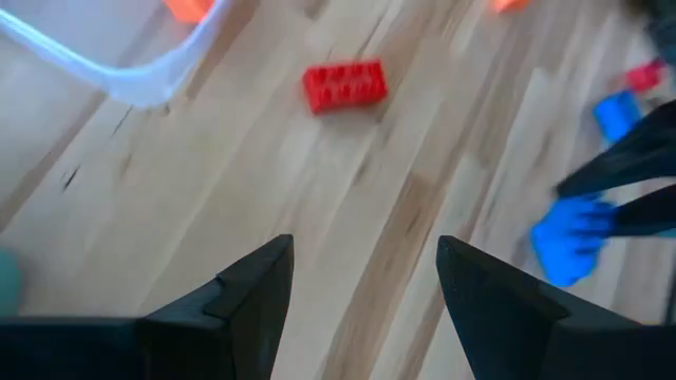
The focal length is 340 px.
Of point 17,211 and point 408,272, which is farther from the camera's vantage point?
point 408,272

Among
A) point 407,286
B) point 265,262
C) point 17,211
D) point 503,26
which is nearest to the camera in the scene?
point 265,262

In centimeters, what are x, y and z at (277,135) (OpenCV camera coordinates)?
(-4.9, -4.5, 26.6)

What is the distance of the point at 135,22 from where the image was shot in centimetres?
23.4

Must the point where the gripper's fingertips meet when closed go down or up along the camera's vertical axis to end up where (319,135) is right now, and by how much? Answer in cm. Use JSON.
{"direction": "up", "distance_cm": 6.6}

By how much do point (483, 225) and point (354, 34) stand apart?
0.711ft

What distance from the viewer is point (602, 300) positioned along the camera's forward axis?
39.1 centimetres

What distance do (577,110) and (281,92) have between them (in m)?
0.356

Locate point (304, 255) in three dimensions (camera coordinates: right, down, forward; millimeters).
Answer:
(-28, 49, 266)

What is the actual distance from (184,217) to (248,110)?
9.2 cm

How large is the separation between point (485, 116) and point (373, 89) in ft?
0.455

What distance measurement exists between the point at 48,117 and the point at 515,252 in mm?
402

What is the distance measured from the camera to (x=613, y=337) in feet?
0.161

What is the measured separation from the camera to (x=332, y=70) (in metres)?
0.268

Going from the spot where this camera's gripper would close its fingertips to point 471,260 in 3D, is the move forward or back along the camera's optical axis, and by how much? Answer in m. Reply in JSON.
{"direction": "back", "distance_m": 0.022}

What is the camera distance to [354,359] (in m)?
0.274

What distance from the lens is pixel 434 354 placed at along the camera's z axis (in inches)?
11.90

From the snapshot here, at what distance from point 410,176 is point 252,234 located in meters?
0.147

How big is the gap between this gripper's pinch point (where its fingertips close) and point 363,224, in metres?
0.178

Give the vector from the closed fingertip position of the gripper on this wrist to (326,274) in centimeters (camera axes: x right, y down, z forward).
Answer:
(-2.1, 4.6, 16.2)

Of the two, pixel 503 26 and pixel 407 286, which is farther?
pixel 503 26

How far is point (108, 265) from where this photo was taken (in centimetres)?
21.7

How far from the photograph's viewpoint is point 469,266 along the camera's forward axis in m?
0.087

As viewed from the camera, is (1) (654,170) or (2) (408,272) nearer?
(1) (654,170)

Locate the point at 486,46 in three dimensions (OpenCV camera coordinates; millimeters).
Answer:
(154, -154, 358)

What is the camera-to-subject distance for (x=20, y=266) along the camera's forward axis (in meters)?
0.201

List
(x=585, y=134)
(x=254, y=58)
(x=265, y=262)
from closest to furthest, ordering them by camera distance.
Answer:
(x=265, y=262), (x=254, y=58), (x=585, y=134)
